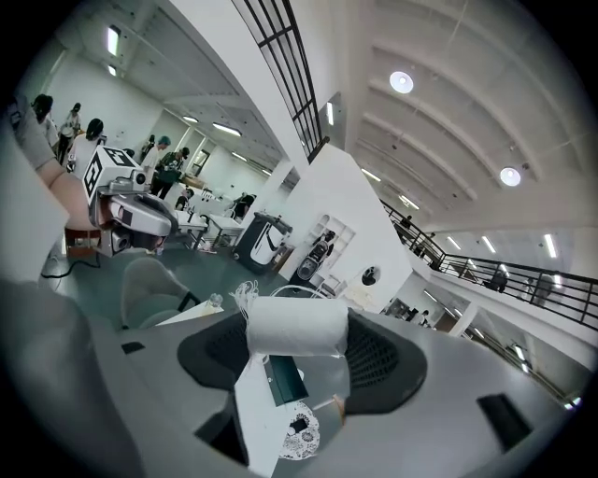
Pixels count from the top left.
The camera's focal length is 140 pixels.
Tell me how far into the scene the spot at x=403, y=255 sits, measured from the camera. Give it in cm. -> Maybe 313.6 centimetres.
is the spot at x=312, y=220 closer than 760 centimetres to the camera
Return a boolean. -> true
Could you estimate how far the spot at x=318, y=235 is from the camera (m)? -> That's 3.491 metres.
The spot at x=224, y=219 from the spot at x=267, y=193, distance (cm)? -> My estimate is 108.0 centimetres.
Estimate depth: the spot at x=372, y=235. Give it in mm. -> Close to 3264 millimetres.
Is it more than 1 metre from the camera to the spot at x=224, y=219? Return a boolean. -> true
